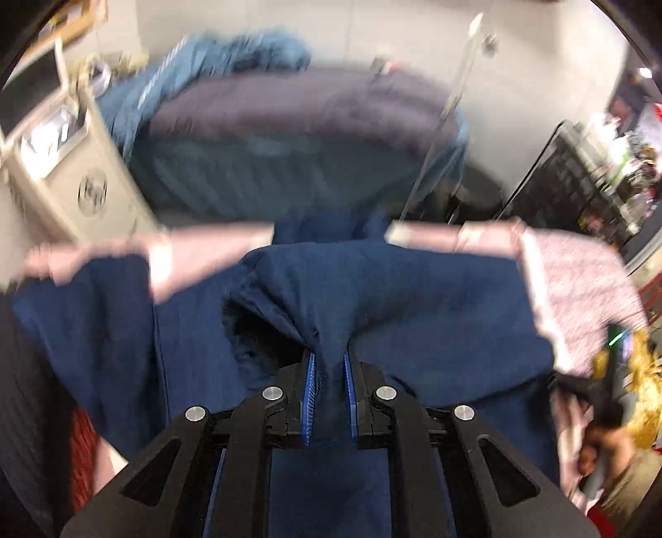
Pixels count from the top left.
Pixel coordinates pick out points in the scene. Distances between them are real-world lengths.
Question: Kindly provide the distance between pixel (353, 135) and pixel (190, 288). Tell me briefly.
Answer: Around 47.9 centimeters.

Question: What's the range from the camera to pixel (396, 420)? Tell me briefly.
Answer: About 6.4 centimeters.

Question: Tell me the distance from the viewpoint to pixel (392, 66). Answer in a sentence.
Answer: The camera is 67.1 centimeters from pixel (392, 66).

Question: How far from the camera would you say pixel (351, 382) is? Tell me briefly.
Answer: Somewhere near 8.6 centimeters.

Question: Estimate the distance from the camera to pixel (190, 288). Answer in a sentence.
Answer: That's 28.1 centimeters.

Question: For pixel (353, 135) and pixel (489, 121), which is farther from the camera? Answer in a sentence.
Answer: Pixel (489, 121) is the farther one.

